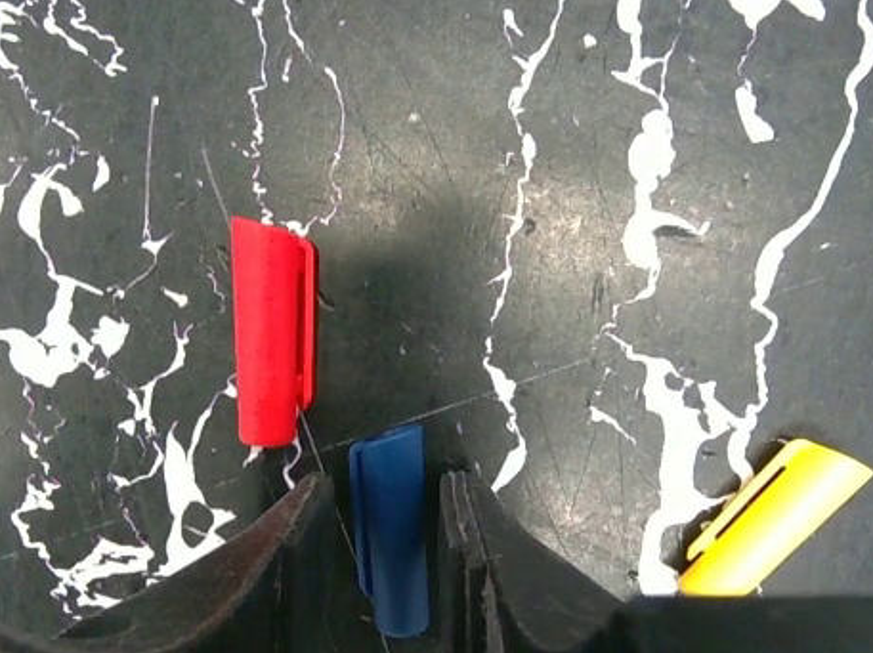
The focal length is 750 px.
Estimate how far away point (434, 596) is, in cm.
15.7
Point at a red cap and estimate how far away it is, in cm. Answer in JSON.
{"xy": [270, 260], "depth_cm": 13.2}
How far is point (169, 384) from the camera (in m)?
0.15
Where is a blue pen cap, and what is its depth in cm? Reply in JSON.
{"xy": [384, 463], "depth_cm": 14.6}
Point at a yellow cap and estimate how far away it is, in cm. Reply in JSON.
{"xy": [810, 480], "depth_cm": 14.2}
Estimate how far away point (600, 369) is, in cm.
14.7
